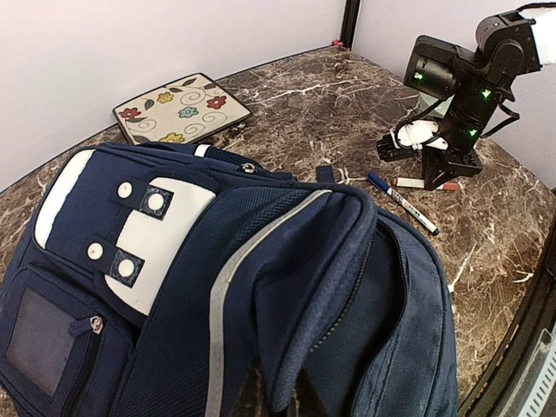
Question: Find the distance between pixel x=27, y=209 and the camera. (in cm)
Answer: The camera is 39.5cm from pixel x=27, y=209.

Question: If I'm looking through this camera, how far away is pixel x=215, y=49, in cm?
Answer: Looks like 58.8cm.

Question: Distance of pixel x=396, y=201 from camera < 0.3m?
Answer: nope

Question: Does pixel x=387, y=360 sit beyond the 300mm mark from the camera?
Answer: nope

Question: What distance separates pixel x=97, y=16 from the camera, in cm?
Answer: It's 38.3cm away.

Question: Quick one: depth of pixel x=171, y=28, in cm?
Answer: It's roughly 49.2cm from the lens.

